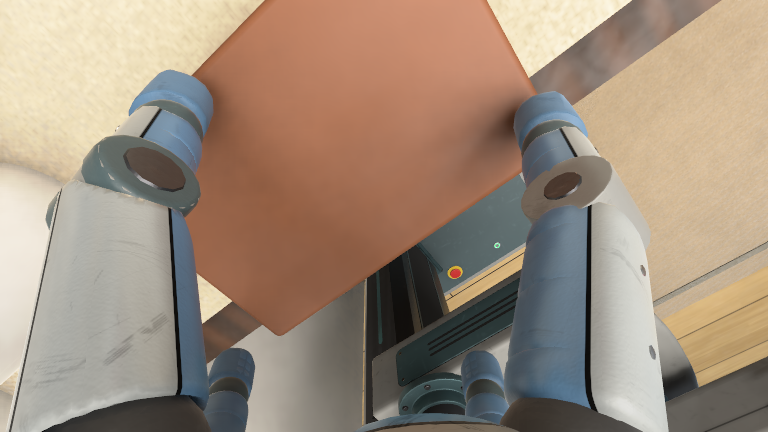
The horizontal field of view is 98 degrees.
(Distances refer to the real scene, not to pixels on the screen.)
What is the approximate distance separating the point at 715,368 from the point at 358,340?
6.395 feet

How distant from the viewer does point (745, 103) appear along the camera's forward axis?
43.04 inches

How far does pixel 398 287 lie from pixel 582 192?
616mm

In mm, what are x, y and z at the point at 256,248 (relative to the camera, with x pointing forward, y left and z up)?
(163, 62, -16)

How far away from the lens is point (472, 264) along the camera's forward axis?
103.8 cm

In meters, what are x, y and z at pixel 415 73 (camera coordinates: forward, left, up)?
(0.132, -0.013, 0.057)

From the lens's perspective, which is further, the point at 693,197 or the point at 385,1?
the point at 693,197

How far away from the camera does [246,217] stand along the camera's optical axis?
0.511 feet

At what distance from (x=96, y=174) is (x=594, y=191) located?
99 millimetres

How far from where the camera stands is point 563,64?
8.75 inches

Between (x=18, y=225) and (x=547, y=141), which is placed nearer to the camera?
(x=547, y=141)

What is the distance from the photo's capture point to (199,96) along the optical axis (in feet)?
0.362

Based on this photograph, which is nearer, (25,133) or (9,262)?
(9,262)

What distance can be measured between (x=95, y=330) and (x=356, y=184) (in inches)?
4.44

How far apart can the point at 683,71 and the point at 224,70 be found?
141.1 centimetres

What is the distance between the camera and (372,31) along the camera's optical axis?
0.126 m

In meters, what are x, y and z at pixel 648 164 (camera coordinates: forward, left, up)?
(1.170, -0.929, 0.181)

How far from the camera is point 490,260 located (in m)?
1.035

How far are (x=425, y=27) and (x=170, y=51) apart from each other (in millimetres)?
161

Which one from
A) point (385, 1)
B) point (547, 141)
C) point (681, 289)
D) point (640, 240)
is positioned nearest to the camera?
point (640, 240)

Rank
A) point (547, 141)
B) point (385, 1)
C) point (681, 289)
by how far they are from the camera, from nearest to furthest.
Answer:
point (547, 141)
point (385, 1)
point (681, 289)

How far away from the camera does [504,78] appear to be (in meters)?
0.135

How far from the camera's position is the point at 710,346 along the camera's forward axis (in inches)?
62.91
